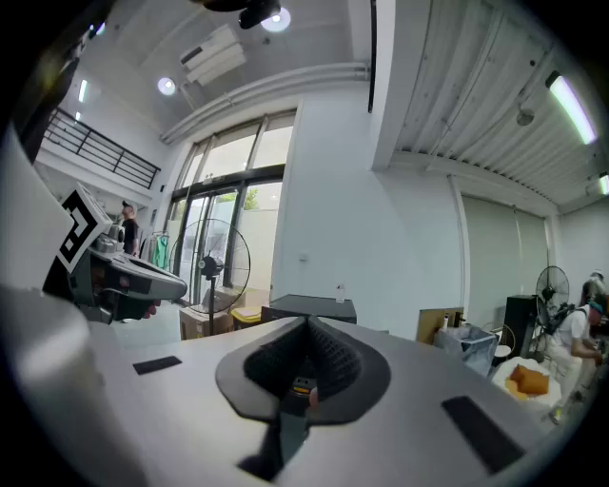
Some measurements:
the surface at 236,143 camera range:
2.9 m.
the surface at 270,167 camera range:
2.4 m.
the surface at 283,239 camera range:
1.8 m.
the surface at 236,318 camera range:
1.5 m.
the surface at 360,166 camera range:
1.8 m.
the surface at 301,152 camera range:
2.1 m.
